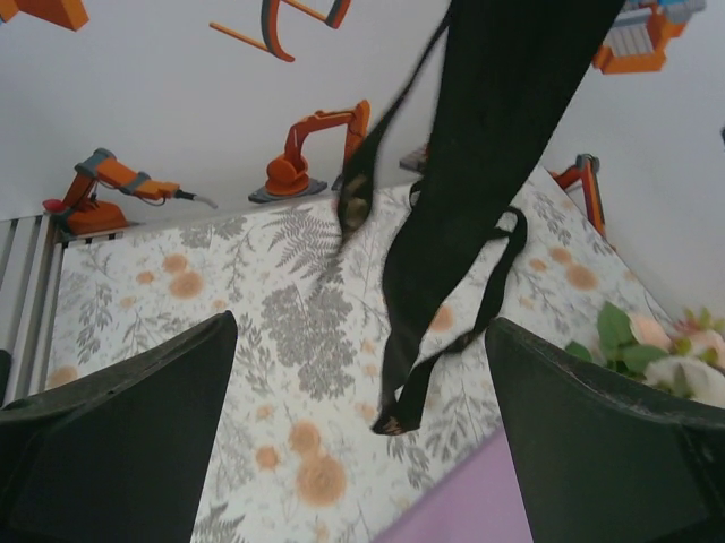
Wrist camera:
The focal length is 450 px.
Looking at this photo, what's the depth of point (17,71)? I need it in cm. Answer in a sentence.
The z-distance from the camera to point (17,71) is 47 centimetres.
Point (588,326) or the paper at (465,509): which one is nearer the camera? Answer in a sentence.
Comparing point (588,326) with the paper at (465,509), the nearer to the camera is the paper at (465,509).
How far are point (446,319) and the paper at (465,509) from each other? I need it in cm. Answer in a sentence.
The distance separating point (446,319) and the paper at (465,509) is roughly 21 centimetres.
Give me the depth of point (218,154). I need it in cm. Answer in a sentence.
From where the picture was taken, point (218,154) is about 62 centimetres away.
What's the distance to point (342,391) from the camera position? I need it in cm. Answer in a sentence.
In this image, the depth of point (342,391) is roughly 47 centimetres.
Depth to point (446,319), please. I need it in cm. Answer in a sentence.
Point (446,319) appears at a camera distance of 53 centimetres.
